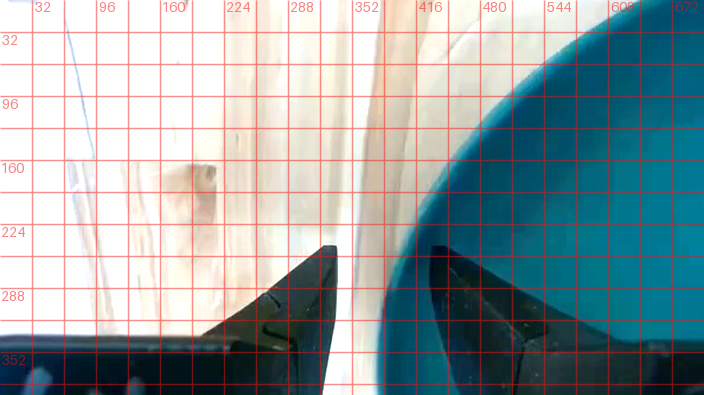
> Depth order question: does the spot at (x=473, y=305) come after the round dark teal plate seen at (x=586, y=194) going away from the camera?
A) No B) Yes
A
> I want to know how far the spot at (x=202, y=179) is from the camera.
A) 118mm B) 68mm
A
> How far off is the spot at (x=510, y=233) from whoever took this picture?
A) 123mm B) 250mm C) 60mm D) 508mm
A
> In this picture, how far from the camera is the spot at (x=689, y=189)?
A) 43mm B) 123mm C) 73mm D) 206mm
B
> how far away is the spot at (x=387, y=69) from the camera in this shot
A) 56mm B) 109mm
B
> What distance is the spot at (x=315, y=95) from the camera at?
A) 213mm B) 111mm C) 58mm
B
